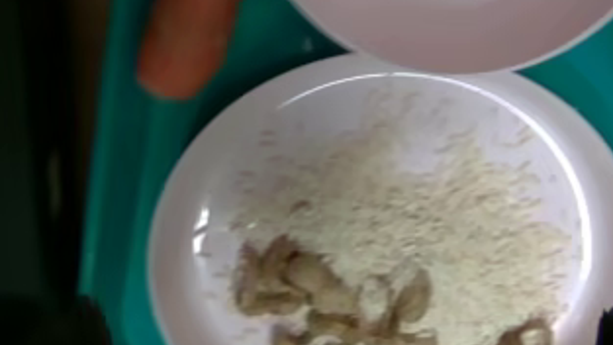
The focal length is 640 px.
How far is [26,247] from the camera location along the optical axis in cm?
27.4

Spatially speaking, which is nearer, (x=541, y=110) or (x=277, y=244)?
(x=541, y=110)

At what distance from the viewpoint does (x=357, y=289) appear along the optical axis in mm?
249

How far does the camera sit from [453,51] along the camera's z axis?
0.616ft

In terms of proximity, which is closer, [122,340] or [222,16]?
[222,16]

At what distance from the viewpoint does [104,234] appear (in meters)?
0.256

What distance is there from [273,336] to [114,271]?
7.1cm

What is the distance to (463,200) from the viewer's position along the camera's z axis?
241 mm

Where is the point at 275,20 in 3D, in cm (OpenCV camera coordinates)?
(-1.1, -5.4, 22.4)

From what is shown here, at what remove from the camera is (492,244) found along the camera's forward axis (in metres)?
0.246

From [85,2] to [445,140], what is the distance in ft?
0.462

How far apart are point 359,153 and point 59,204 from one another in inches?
4.48

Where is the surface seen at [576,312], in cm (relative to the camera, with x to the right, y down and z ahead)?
(11.1, 5.7, 26.0)

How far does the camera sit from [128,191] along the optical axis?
255mm

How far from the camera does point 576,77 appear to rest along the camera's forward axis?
0.736 ft

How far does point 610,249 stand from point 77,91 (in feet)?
0.699

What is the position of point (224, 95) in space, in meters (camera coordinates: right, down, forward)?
(-0.030, -0.029, 0.238)

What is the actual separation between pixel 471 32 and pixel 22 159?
0.177 meters

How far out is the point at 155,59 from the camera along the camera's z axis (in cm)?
20.7

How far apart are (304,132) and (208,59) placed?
48 mm

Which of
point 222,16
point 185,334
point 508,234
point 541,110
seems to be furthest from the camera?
point 185,334

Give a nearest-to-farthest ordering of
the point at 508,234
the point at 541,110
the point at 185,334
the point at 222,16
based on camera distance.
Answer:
the point at 222,16 < the point at 541,110 < the point at 508,234 < the point at 185,334

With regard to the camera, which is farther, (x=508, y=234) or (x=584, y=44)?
(x=508, y=234)
